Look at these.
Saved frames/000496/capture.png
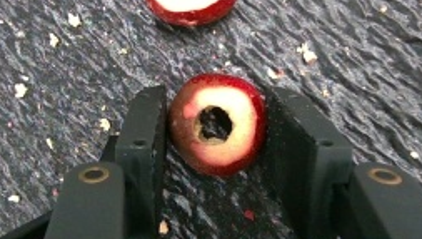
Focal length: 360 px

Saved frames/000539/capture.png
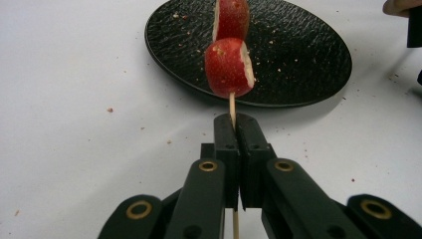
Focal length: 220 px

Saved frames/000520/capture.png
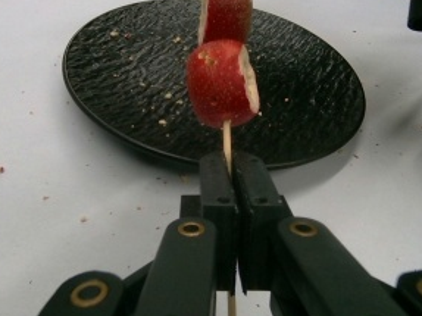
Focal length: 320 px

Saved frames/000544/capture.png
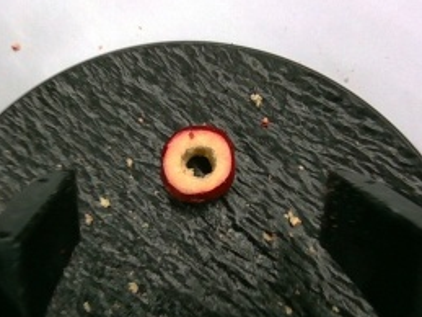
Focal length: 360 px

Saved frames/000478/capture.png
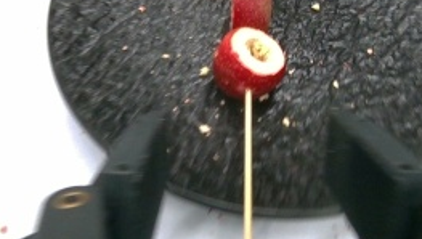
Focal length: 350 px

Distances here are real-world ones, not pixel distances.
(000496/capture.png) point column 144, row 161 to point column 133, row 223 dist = 1.3 centimetres
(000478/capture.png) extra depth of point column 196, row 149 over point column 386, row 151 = 6.1 centimetres
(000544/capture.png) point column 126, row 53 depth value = 15.5 centimetres
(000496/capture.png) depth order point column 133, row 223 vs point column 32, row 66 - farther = Point column 32, row 66
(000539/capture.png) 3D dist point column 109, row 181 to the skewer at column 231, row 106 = 9.3 centimetres
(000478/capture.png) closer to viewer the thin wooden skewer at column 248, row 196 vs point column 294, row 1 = The thin wooden skewer at column 248, row 196
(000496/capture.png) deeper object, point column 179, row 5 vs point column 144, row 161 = Point column 179, row 5
